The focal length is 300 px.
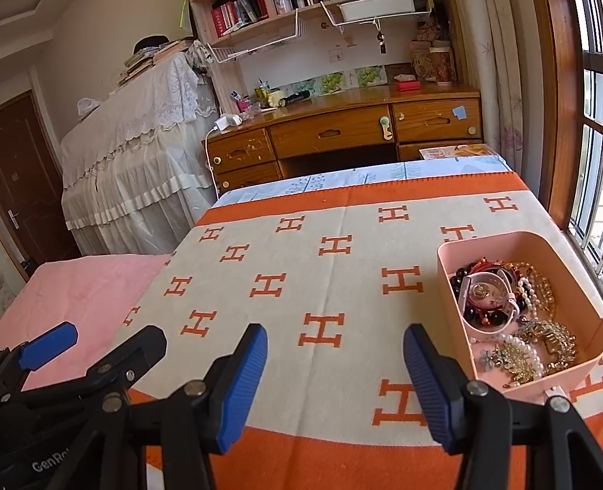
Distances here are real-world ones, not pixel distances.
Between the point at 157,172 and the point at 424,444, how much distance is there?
58.77 inches

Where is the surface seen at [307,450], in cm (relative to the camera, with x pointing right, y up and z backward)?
(0.1, -16.7, -20.1)

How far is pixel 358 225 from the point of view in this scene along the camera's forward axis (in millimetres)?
446

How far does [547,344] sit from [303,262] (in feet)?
1.036

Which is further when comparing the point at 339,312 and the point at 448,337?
the point at 339,312

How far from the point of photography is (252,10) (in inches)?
45.68

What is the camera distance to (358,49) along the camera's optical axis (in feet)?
4.231

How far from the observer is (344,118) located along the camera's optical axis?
1046mm

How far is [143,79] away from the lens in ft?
4.276

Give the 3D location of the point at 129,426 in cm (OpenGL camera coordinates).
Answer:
(-5.3, -5.3, -6.6)

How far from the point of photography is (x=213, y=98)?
139.7 cm

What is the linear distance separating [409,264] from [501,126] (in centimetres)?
89.6

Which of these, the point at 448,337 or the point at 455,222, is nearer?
the point at 448,337

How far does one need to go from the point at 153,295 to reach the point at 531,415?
51.8 centimetres

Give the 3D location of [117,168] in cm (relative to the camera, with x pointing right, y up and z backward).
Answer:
(-106.0, 43.2, -143.1)

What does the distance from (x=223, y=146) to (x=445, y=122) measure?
0.922 m

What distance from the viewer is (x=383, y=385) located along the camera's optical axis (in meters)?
0.231

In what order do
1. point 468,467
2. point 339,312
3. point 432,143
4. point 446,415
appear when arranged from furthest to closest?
point 432,143
point 339,312
point 446,415
point 468,467

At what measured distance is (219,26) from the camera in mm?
1248

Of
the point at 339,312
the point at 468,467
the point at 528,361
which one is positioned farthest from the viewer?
the point at 339,312

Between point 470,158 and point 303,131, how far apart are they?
73.5cm

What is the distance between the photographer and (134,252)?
1665 mm
